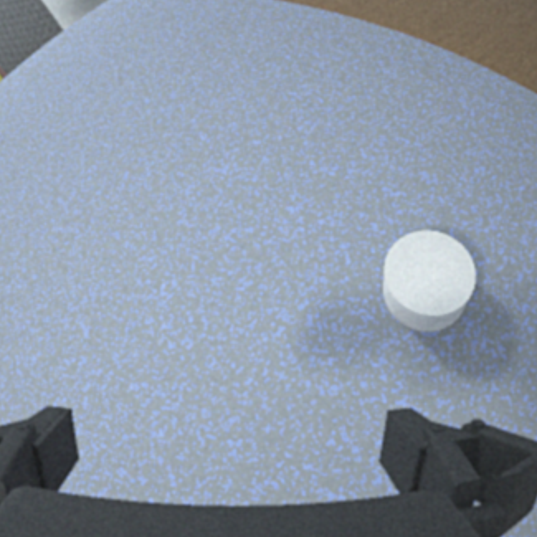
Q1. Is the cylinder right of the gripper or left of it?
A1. right

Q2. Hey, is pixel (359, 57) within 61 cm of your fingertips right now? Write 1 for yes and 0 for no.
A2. 1

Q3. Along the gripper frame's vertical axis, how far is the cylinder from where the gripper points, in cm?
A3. up: 4.5 cm

